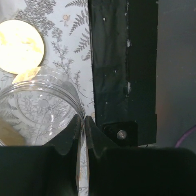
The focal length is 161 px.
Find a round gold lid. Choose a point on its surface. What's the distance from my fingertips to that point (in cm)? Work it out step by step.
Where the fingertips would meet: at (83, 118), depth ≈ 14.9 cm
Round gold lid: at (16, 46), depth ≈ 24.8 cm
Ahead = object depth - fingertip depth = 24.8 - 14.9 = 9.9 cm
Right of the fingertips ≈ -10.5 cm
Down from the fingertips ≈ -10.0 cm
Total distance = sqrt(ahead^2 + right^2 + down^2) = sqrt(9.9^2 + (-10.5)^2 + (-10.0)^2) = 17.6 cm
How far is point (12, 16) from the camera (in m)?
0.247
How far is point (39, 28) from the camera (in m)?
0.256
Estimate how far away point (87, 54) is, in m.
0.276
